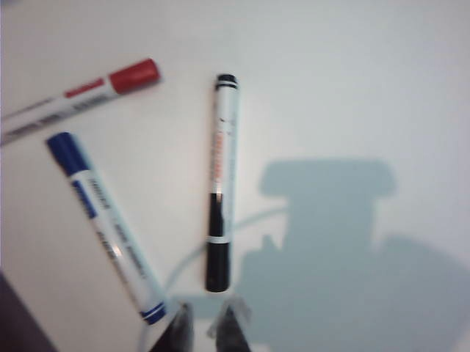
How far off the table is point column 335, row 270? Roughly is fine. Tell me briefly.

Point column 335, row 270 is 0 millimetres above the table.

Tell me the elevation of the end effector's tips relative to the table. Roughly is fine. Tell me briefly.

The fingertips are 134 millimetres off the table.

